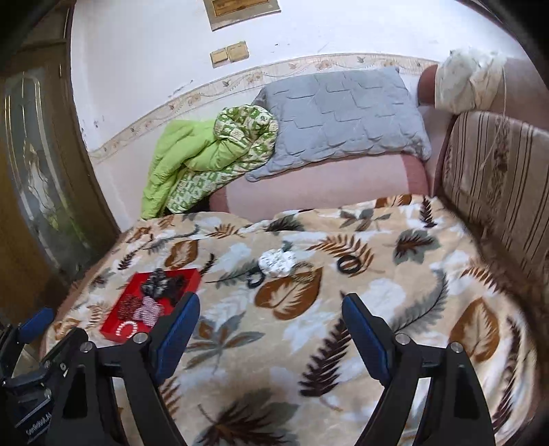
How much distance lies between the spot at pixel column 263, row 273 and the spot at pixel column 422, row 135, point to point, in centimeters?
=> About 70.4 centimeters.
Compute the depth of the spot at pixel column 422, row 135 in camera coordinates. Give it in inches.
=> About 20.8 inches.
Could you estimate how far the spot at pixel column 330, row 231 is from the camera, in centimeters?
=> About 57.4 centimeters.
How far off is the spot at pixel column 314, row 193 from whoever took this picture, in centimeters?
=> About 66.0 centimeters.
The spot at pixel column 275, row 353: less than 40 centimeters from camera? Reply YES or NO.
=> YES.
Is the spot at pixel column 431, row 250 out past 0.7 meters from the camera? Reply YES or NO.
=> NO.
